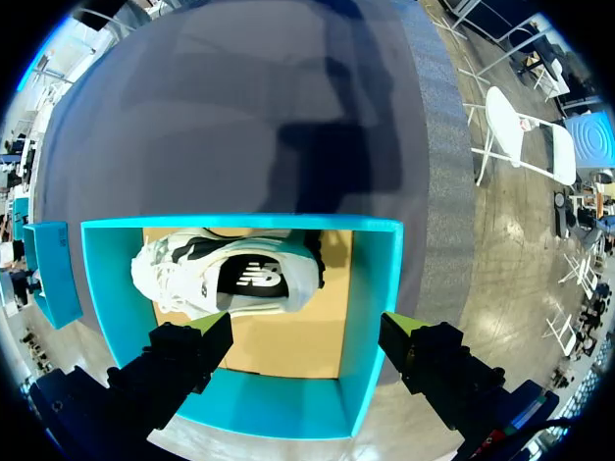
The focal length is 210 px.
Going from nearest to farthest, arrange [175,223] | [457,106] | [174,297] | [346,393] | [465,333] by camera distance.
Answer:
[175,223]
[174,297]
[346,393]
[457,106]
[465,333]

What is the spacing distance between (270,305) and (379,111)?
0.309m

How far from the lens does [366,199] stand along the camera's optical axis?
11.14 inches

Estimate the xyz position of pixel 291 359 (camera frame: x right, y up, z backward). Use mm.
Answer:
(-27, -218, -302)

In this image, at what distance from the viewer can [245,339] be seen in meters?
0.299

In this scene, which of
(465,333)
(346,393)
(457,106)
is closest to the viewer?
(346,393)

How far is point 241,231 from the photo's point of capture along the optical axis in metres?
0.283

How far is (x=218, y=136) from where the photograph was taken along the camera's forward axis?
10.74 inches

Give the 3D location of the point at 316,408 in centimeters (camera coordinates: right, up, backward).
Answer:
(1.4, -27.8, -23.6)

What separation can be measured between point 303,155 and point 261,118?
0.089 meters

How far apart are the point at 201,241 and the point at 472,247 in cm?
44.2

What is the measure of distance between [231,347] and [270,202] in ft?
0.819

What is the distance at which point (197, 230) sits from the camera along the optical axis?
25.6 centimetres

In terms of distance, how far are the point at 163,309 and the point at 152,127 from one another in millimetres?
318

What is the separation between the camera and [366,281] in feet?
0.716

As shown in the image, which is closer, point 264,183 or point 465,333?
point 264,183

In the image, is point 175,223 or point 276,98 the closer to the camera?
point 175,223

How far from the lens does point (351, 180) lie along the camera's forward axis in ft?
0.920

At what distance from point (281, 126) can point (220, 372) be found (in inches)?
17.03

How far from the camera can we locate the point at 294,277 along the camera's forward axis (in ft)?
0.565

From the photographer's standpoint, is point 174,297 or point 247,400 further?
point 247,400

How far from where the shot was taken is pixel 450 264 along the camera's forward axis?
0.296 metres

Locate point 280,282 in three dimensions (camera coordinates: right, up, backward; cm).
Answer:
(-3.2, -6.2, -23.7)
